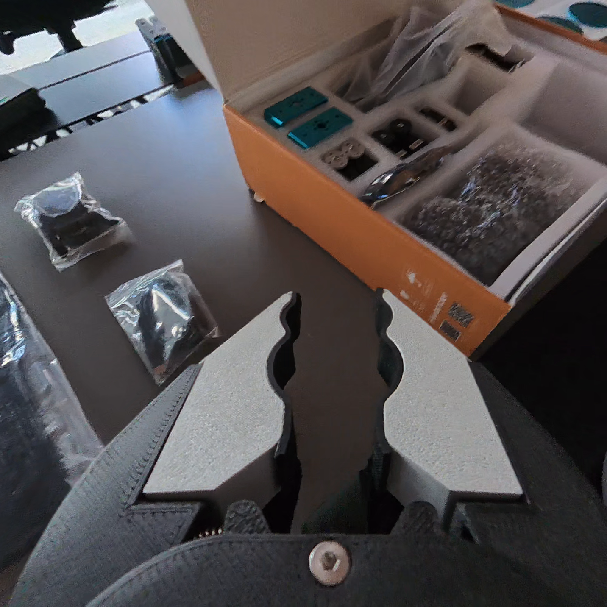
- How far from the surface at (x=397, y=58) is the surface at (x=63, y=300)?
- 37.4 cm
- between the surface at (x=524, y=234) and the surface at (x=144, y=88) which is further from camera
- The surface at (x=144, y=88)
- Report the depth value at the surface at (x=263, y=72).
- 33.4 cm
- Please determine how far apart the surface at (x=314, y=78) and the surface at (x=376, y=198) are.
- 16.7 cm
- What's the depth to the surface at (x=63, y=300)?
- 32.8 cm
